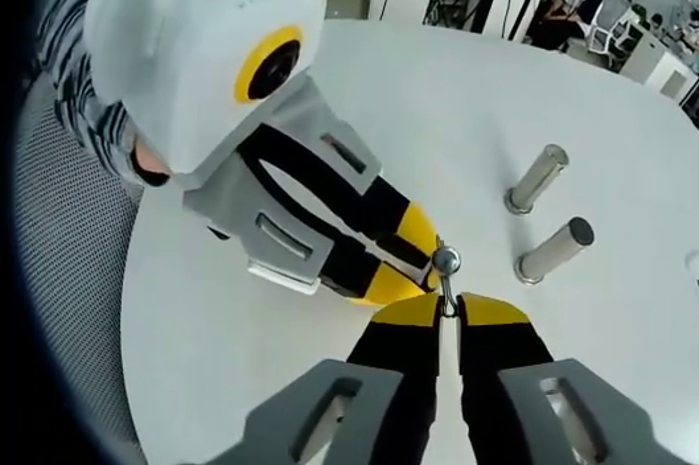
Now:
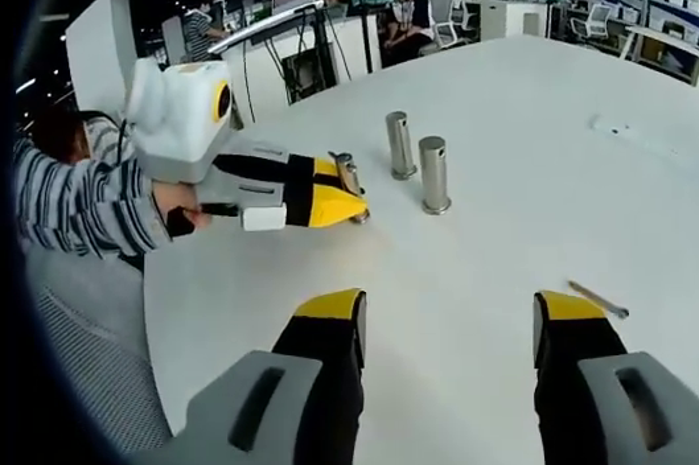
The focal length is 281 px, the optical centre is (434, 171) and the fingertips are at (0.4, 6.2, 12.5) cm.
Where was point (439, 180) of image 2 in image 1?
[555, 261]
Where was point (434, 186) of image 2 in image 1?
[545, 261]
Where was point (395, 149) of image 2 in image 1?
[529, 181]
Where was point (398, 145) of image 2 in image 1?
[535, 180]
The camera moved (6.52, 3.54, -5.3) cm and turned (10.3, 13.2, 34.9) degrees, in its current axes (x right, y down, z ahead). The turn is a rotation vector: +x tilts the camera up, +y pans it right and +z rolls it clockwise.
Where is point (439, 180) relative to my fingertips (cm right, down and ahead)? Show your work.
In image 1: (555, 261)
Lens distortion: too large to triangulate
Estimated depth: about 21.7 cm
Right of the camera = (x - centre x) * depth / focal length = (439 - 434) * 21.7 / 281 = 0.4 cm
Down from the camera = (y - centre y) * depth / focal length = (180 - 171) * 21.7 / 281 = 0.7 cm
From the fingertips = (right, down, depth) - fingertips = (0.4, 0.7, 21.7) - (0.4, 6.2, 12.5) = (0.0, -5.5, 9.2) cm
Between the fingers? no
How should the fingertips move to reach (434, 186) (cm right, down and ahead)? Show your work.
In image 1: (545, 261)
Lens distortion: too large to triangulate
Estimated depth: about 22.1 cm
Right of the camera = (x - centre x) * depth / focal length = (434 - 434) * 22.1 / 281 = 0.0 cm
Down from the camera = (y - centre y) * depth / focal length = (186 - 171) * 22.1 / 281 = 1.2 cm
From the fingertips = (right, down, depth) - fingertips = (0.0, 1.2, 22.1) - (0.4, 6.2, 12.5) = (-0.4, -5.0, 9.6) cm
Between the fingers? no
